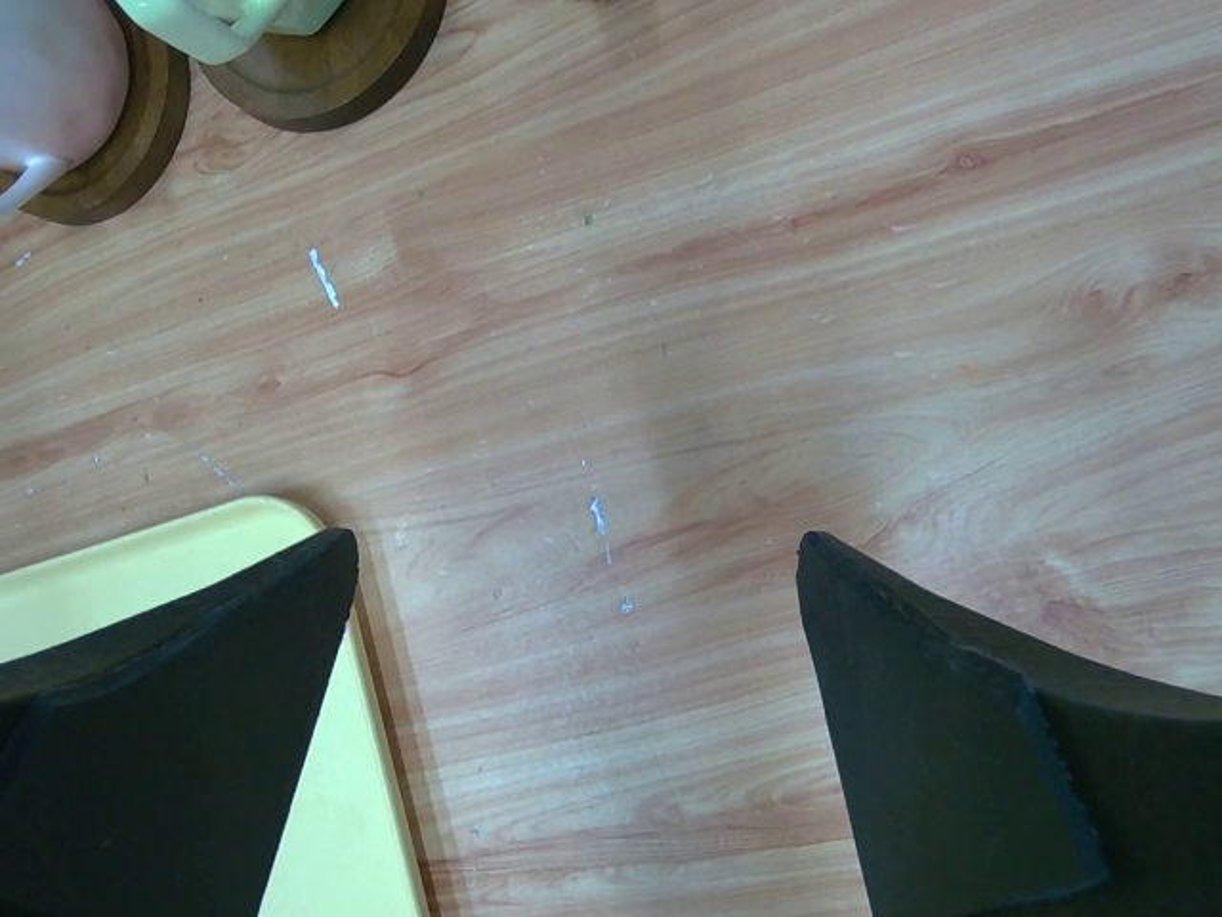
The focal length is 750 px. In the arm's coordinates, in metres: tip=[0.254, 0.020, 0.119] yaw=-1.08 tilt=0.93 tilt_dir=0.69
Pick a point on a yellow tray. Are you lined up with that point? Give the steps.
Yellow tray: at (346, 858)
Where the gripper would land, going straight down: (664, 524)
Error right in the image ≈ -0.121 m
Error up in the image ≈ -0.129 m
Image right, in the arm's axes = (cos(yaw), sin(yaw)) = (cos(-1.08), sin(-1.08)) = (0.471, -0.882)
Image up, in the arm's axes = (-sin(yaw), cos(yaw)) = (0.882, 0.471)
Move = error right × image right + error up × image up = -0.121 × (0.471, -0.882) + (-0.129) × (0.882, 0.471) = (-0.171, 0.046) m
New position = tip + move = (0.254, 0.020) + (-0.171, 0.046) = (0.083, 0.066) m
Length of the move = √((-0.171)² + 0.046²) = 0.177 m
Lined up (within 0.02 m)? 0.177 ≥ 0.02, so no
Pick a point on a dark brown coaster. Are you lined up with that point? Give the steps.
Dark brown coaster: at (319, 81)
Where the gripper would land, going straight down: (664, 524)
Error right in the image ≈ -0.129 m
Error up in the image ≈ 0.164 m
Image right, in the arm's axes = (cos(yaw), sin(yaw)) = (cos(-1.08), sin(-1.08)) = (0.471, -0.882)
Image up, in the arm's axes = (-sin(yaw), cos(yaw)) = (0.882, 0.471)
Move = error right × image right + error up × image up = -0.129 × (0.471, -0.882) + 0.164 × (0.882, 0.471) = (0.084, 0.191) m
New position = tip + move = (0.254, 0.020) + (0.084, 0.191) = (0.338, 0.211) m
Length of the move = √(0.084² + 0.191²) = 0.209 m
Lined up (within 0.02 m)? 0.209 ≥ 0.02, so no
